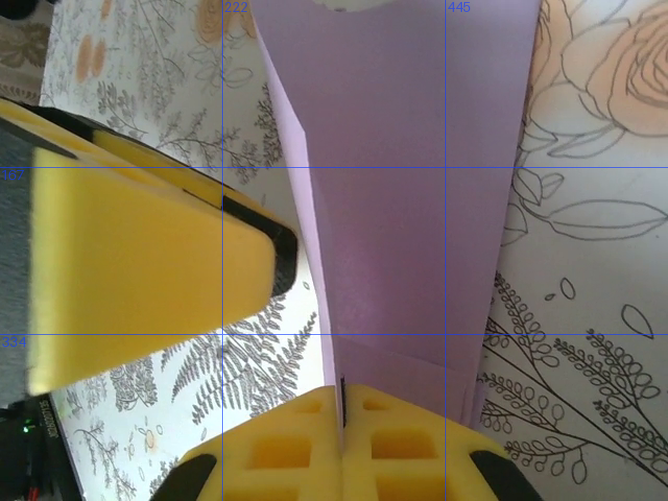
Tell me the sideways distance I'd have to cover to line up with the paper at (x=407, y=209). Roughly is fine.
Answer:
2cm right
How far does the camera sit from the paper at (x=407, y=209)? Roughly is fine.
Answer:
11cm
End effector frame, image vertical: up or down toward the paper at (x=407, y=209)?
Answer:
Up
